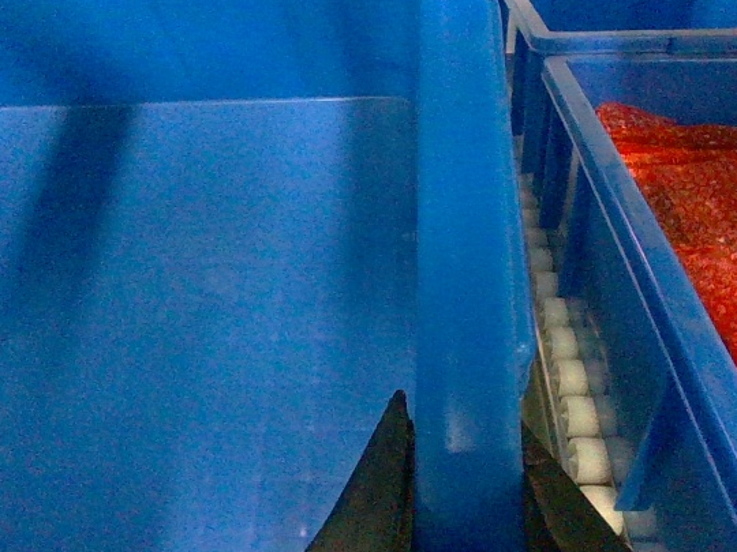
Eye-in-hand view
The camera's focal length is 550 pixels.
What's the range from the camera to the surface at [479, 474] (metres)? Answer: Roughly 0.076 m.
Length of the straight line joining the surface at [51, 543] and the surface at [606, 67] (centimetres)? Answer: Roughly 51.3 cm.
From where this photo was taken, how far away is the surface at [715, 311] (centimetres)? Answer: Roughly 31.8 cm.
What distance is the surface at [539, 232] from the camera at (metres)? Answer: Roughly 0.480 m.
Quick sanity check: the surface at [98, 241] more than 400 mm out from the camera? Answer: No.
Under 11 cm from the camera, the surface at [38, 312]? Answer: No.
